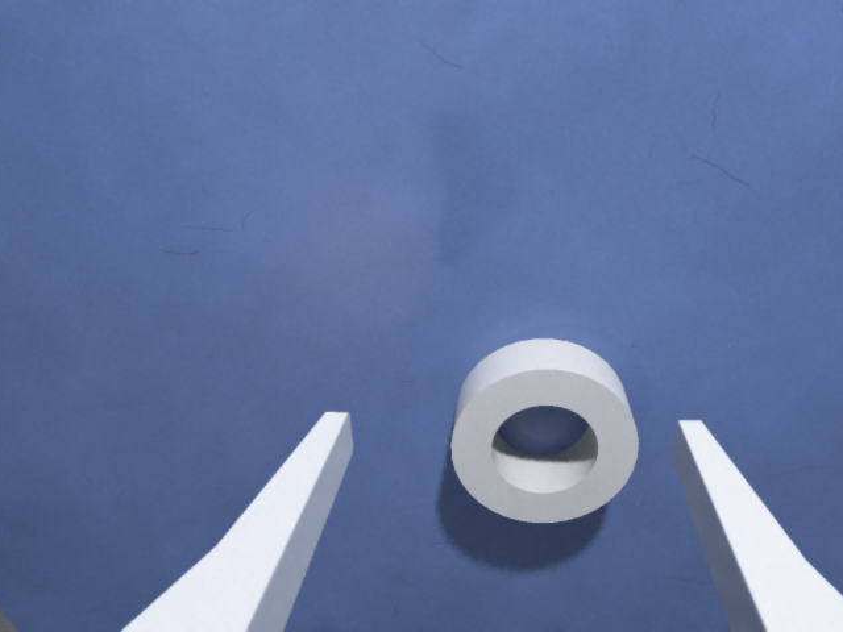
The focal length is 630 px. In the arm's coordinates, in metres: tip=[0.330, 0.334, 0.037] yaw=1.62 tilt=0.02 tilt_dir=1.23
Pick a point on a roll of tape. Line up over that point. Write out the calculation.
Roll of tape: at (547, 475)
Where the gripper would land: (511, 311)
Error right in the image ≈ 0.012 m
Error up in the image ≈ -0.054 m
Image right, in the arm's axes = (cos(yaw), sin(yaw)) = (cos(1.62), sin(1.62)) = (-0.049, 0.999)
Image up, in the arm's axes = (-sin(yaw), cos(yaw)) = (-0.999, -0.049)
Move = error right · image right + error up · image up = 0.012 · (-0.049, 0.999) + (-0.054) · (-0.999, -0.049) = (0.053, 0.015) m
Goal = tip + move = (0.330, 0.334) + (0.053, 0.015) = (0.383, 0.349) m
Length of the move = √(0.053² + 0.015²) = 0.055 m
Lined up before the move (within 0.02 m)? 0.055 ≥ 0.02, so no
